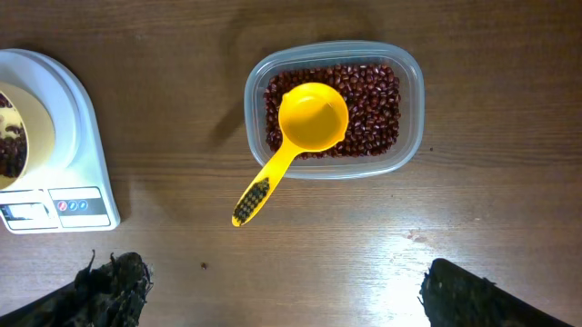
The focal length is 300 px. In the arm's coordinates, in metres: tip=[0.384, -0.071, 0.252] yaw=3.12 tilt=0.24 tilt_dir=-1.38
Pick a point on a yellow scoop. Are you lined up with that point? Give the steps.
Yellow scoop: pixel (311, 116)
Where the gripper would land: (300, 159)
Gap right in the image: about 0.010 m
Gap up in the image: about 0.043 m
Image right, in the arm's axes = (cos(yaw), sin(yaw)) = (cos(3.12), sin(3.12)) = (-1.000, 0.022)
Image up, in the arm's axes = (-sin(yaw), cos(yaw)) = (-0.022, -1.000)
Move = gap right * image right + gap up * image up = 0.010 * (-1.000, 0.022) + 0.043 * (-0.022, -1.000) = (-0.011, -0.043) m
Goal = tip + move = (0.384, -0.071) + (-0.011, -0.043) = (0.373, -0.114) m
Length of the move = sqrt((-0.011)^2 + (-0.043)^2) = 0.044 m
Lined up (within 0.02 m)? 0.044 >= 0.02, so no
